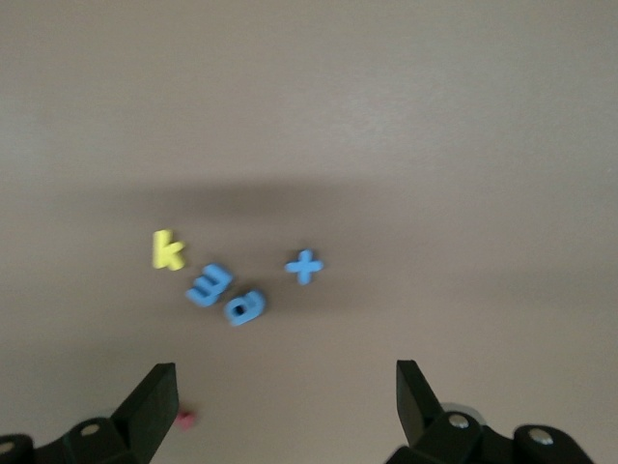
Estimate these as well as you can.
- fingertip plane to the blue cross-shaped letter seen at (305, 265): 15.7 cm
